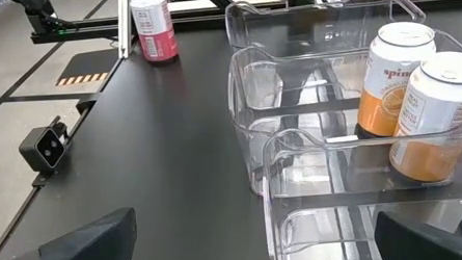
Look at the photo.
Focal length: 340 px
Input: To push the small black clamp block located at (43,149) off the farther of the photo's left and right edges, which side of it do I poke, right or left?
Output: Left.
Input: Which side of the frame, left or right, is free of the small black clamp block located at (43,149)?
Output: Right.
